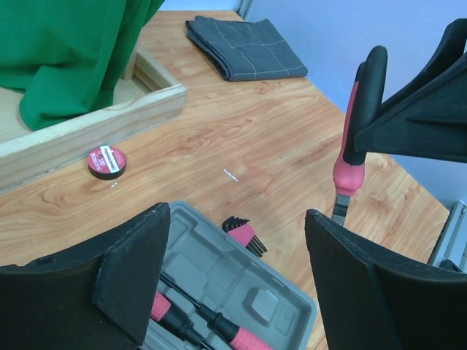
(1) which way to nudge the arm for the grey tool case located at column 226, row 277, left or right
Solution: The grey tool case located at column 226, row 277? left.
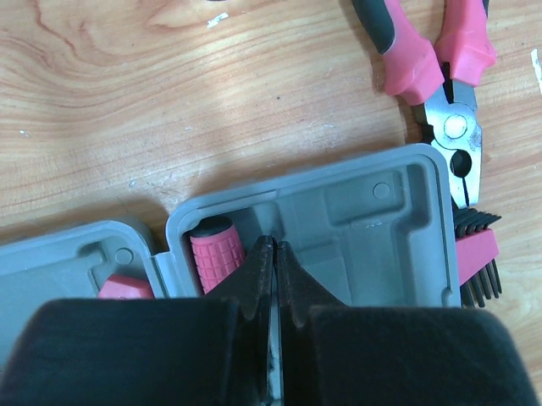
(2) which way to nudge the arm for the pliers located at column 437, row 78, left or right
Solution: The pliers located at column 437, row 78? right.
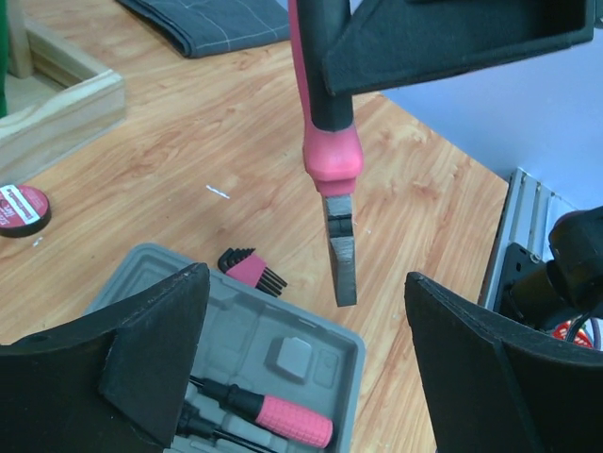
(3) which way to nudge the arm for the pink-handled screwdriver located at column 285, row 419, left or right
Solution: The pink-handled screwdriver located at column 285, row 419? left.
